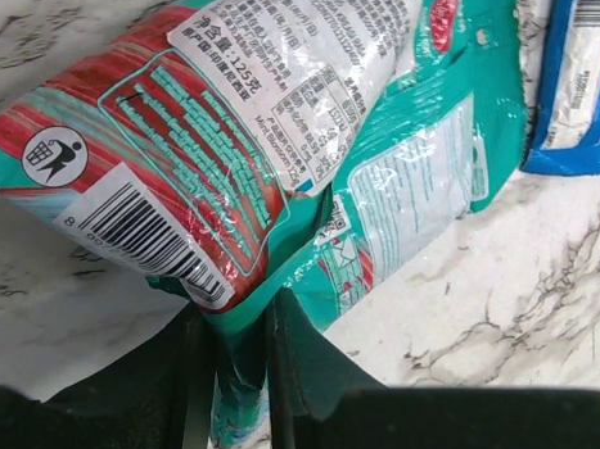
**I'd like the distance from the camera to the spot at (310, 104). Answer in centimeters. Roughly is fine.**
12 centimeters.

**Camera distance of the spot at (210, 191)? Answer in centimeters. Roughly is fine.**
10 centimeters.

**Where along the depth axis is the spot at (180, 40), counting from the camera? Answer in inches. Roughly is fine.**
4 inches.

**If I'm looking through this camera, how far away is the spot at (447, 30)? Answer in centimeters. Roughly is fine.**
16 centimeters.

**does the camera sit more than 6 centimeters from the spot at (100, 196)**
Yep.

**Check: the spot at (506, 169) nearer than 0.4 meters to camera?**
Yep.

